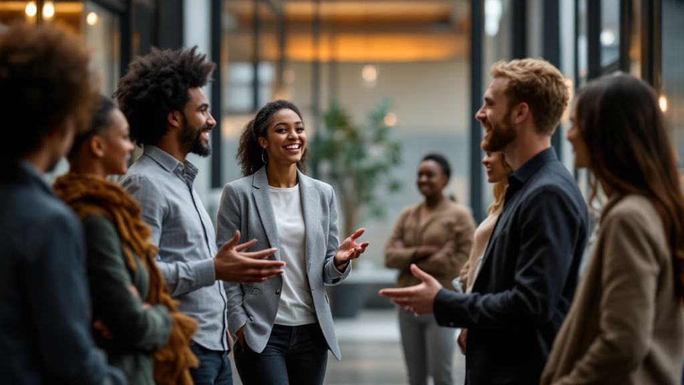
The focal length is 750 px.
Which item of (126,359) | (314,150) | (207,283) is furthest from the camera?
(314,150)

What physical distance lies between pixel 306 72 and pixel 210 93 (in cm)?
401

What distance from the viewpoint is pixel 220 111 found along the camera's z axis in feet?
25.6

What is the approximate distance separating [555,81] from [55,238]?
4.91ft

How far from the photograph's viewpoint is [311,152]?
11.0 m

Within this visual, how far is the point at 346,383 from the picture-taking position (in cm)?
582

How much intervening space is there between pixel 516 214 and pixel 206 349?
3.55 feet

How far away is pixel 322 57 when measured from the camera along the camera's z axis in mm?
11664

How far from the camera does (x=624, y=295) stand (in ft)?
5.41

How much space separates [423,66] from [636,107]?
990cm

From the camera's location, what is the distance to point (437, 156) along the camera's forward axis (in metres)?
5.30

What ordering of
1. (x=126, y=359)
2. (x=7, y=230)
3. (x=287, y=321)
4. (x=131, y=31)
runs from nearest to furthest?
(x=7, y=230), (x=126, y=359), (x=287, y=321), (x=131, y=31)

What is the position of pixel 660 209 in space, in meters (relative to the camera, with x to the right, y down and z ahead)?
(0.73, 0.04, 1.74)

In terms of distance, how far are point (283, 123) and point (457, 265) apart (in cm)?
215

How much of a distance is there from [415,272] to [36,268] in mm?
1039

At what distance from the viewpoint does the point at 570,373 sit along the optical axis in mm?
1758

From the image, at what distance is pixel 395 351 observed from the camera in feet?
25.1

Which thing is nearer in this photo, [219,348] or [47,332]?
[47,332]

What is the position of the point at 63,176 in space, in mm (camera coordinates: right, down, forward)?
(-690, -41, 1872)

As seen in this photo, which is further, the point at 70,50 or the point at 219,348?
the point at 219,348

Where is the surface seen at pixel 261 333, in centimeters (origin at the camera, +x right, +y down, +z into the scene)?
(-31, 54, 289)

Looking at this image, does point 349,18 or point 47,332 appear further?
point 349,18

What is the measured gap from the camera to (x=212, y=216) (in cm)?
799
